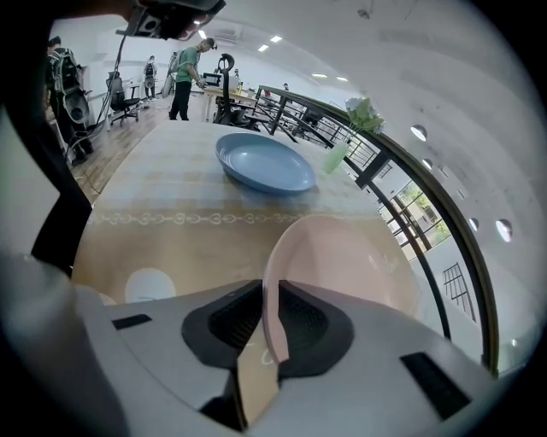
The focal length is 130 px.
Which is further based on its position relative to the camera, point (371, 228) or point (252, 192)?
point (371, 228)

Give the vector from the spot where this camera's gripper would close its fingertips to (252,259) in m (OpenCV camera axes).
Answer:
(-0.019, 0.002, 0.059)

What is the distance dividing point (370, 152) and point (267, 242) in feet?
19.127

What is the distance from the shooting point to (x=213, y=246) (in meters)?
0.155

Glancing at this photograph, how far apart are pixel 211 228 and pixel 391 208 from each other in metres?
0.715

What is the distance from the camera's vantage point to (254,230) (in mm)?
193

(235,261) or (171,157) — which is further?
(171,157)

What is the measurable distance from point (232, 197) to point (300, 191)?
0.132 meters

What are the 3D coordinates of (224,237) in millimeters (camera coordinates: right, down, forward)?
(-65, 28, 168)

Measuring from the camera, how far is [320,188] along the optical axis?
0.360m

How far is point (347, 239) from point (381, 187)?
6210mm

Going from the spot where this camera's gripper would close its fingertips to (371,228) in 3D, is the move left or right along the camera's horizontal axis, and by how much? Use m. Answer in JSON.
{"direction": "right", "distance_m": 0.317}

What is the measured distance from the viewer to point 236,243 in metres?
0.170

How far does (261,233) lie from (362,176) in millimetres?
692

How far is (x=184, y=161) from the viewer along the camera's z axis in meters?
0.225

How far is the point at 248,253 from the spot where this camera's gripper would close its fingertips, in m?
0.066

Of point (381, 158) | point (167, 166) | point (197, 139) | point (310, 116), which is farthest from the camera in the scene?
point (310, 116)

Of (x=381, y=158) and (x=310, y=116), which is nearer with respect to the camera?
(x=381, y=158)

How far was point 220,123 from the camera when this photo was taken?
1088 millimetres

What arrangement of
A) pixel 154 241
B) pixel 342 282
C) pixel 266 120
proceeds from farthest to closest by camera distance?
1. pixel 266 120
2. pixel 342 282
3. pixel 154 241

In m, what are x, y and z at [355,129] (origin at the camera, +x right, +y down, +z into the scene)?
(0.313, -0.334, 0.383)

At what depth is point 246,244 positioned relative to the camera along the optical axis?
0.573 ft

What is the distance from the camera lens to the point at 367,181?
22.97 inches

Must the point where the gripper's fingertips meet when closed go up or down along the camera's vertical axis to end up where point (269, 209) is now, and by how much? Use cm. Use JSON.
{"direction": "up", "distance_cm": 6.7}

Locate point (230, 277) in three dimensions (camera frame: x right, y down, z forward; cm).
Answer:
(-5.0, 7.2, 14.1)

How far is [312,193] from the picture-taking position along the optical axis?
323mm

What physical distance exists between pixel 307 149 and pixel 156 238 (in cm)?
63.5
